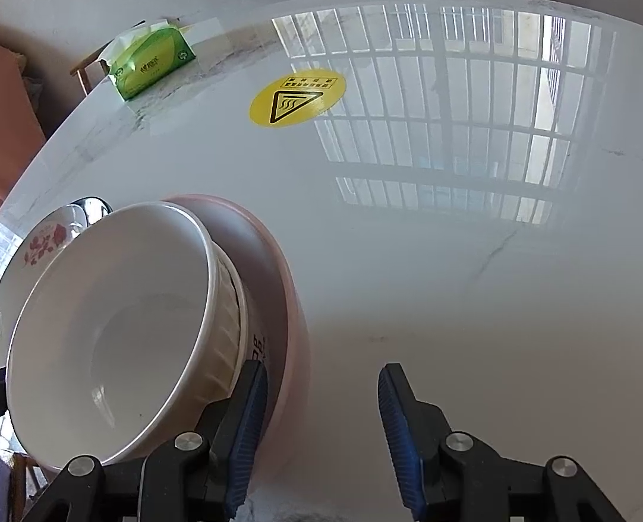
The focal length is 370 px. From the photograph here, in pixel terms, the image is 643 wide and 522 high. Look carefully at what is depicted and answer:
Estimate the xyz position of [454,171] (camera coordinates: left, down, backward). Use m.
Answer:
(-0.087, -0.060, -0.225)

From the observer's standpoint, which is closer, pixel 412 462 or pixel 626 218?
pixel 412 462

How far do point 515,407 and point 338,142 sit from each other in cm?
21.6

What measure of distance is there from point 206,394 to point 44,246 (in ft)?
1.055

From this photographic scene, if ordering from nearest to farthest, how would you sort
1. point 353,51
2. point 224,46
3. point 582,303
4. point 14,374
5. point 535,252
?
point 14,374 → point 582,303 → point 535,252 → point 353,51 → point 224,46

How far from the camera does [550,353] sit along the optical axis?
151 millimetres

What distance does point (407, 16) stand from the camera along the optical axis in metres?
0.375

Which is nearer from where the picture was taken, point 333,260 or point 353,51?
point 333,260

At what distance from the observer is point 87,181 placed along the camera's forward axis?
380mm

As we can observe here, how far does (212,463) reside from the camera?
7.0 cm

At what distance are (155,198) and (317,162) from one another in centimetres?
15.2

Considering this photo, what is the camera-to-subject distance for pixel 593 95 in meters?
0.230

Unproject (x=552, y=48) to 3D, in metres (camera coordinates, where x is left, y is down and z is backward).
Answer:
(-0.240, -0.226, -0.278)

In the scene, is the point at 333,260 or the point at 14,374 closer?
the point at 14,374

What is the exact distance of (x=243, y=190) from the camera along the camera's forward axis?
27.1cm

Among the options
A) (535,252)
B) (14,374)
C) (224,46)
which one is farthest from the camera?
(224,46)

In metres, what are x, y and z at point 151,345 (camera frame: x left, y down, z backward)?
(0.076, 0.037, -0.149)

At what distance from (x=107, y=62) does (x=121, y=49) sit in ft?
0.109

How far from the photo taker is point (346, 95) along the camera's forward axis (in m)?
0.302

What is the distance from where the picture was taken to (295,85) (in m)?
0.337

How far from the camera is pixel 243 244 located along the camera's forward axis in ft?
0.468

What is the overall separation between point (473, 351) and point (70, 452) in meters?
0.186

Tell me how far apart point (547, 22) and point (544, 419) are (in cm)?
43.8
